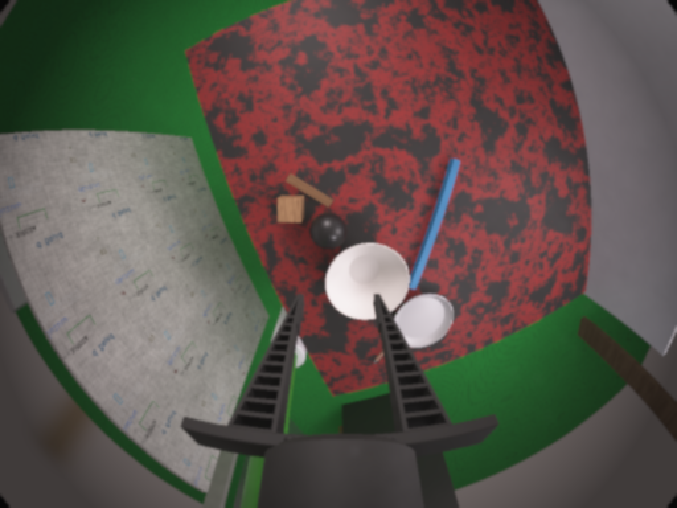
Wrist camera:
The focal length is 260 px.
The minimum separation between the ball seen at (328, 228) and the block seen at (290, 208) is 0.6 in.
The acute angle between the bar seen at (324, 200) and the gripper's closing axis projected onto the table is 33 degrees.
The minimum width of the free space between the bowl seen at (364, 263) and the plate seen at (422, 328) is 2.3 in.
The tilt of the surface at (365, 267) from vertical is 90 degrees.
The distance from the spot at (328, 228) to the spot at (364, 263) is 4.9 in.
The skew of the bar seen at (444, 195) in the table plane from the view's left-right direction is 75 degrees.
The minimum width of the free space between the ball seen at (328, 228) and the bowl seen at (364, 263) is 0.6 in.
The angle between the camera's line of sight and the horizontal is 70 degrees.
